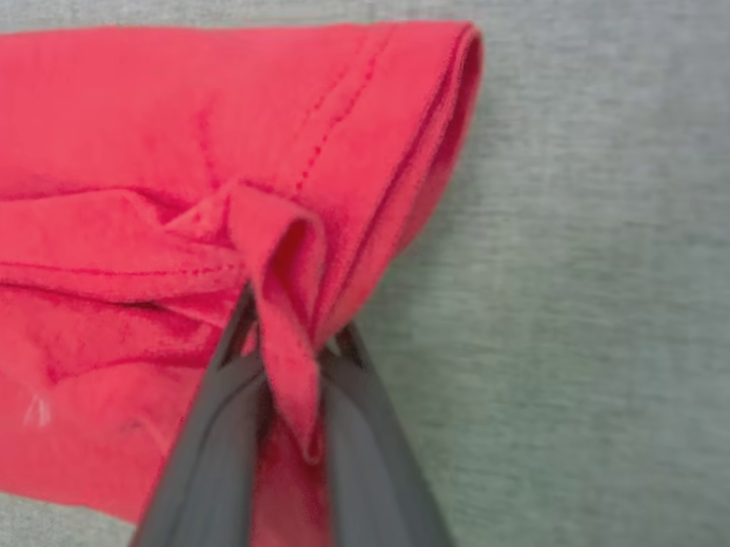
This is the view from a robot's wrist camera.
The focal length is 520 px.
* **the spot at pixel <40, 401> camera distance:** 132 millimetres
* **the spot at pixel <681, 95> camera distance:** 121 millimetres
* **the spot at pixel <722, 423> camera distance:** 118 millimetres
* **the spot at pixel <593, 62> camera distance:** 123 millimetres
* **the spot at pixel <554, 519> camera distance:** 123 millimetres
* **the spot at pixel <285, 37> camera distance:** 115 millimetres
